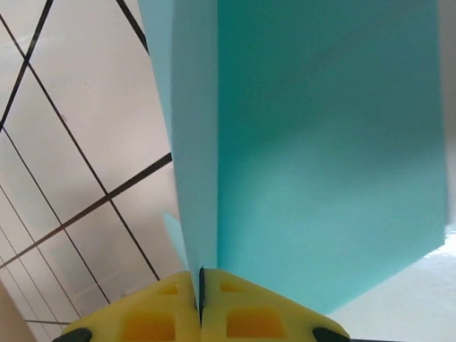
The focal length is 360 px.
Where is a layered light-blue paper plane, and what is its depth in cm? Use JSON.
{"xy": [295, 52], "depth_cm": 10.6}
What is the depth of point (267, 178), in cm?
13.2
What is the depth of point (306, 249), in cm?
13.3
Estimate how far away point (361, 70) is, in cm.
9.6
